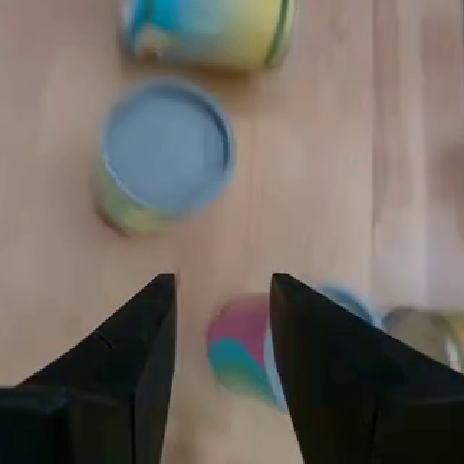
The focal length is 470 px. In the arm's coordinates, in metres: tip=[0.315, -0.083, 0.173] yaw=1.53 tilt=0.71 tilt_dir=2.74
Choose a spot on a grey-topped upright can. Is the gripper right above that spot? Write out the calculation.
Grey-topped upright can: pixel (167, 148)
Spot straight below the gripper: (110, 331)
Error right in the picture: about 0.011 m
Error up in the picture: about 0.080 m
Picture right, in the arm's axes = (cos(yaw), sin(yaw)) = (cos(1.53), sin(1.53)) = (0.041, 0.999)
Picture up, in the arm's axes = (-sin(yaw), cos(yaw)) = (-0.999, 0.041)
Move = error right * picture right + error up * picture up = 0.011 * (0.041, 0.999) + 0.080 * (-0.999, 0.041) = (-0.079, 0.014) m
New position = tip + move = (0.315, -0.083) + (-0.079, 0.014) = (0.236, -0.069) m
Length of the move = sqrt((-0.079)^2 + 0.014^2) = 0.080 m
Lined up (within 0.02 m)? 0.080 >= 0.02, so no
